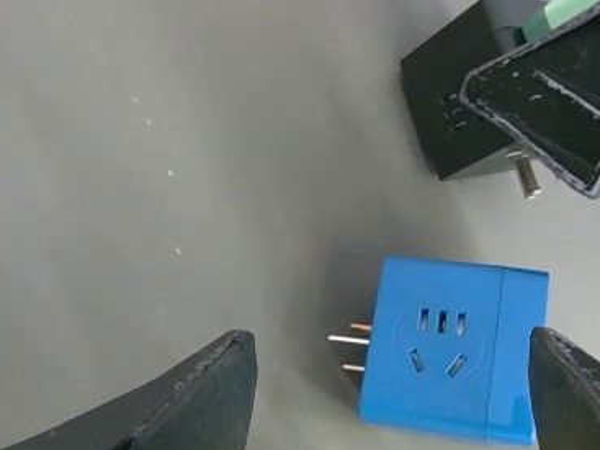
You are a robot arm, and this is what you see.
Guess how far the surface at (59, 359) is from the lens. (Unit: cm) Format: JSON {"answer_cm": 20.7}
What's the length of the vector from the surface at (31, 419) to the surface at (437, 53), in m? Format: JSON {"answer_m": 0.205}
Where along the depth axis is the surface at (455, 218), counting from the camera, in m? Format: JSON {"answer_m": 0.302}
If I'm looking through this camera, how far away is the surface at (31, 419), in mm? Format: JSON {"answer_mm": 200}
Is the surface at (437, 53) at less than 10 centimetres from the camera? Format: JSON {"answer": false}
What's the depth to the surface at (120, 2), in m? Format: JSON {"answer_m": 0.240}
